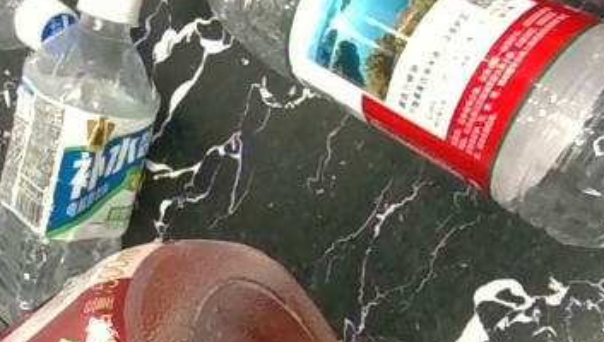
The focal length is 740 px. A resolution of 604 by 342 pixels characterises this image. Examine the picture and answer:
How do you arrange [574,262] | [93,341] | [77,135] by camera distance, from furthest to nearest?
[77,135]
[574,262]
[93,341]

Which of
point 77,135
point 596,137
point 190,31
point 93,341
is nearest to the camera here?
point 93,341

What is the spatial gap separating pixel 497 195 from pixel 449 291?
0.07 m

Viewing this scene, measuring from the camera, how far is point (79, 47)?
1.195 ft

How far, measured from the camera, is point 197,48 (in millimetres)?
389

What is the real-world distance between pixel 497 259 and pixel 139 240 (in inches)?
8.06

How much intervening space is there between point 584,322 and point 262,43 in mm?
157

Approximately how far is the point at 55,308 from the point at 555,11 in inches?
7.09

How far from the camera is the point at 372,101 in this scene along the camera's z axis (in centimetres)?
26.5

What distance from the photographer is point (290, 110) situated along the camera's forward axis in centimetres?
35.6

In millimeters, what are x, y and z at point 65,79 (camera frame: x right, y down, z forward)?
(-116, -45, 358)

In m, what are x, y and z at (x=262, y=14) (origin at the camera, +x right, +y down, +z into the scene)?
(-0.016, -0.058, 0.287)

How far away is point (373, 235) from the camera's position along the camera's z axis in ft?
1.08

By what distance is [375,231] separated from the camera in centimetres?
32.9

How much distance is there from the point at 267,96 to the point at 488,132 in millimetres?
147

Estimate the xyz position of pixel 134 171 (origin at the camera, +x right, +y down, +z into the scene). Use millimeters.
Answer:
(-91, 0, 394)

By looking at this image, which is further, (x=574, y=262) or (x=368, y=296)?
(x=368, y=296)

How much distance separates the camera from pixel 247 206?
37.0 centimetres

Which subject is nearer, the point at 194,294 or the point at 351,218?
the point at 194,294

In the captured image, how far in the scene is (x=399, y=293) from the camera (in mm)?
323

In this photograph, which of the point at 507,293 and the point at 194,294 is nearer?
the point at 194,294

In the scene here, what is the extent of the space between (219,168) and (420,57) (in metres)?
0.16

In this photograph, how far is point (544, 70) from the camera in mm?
230
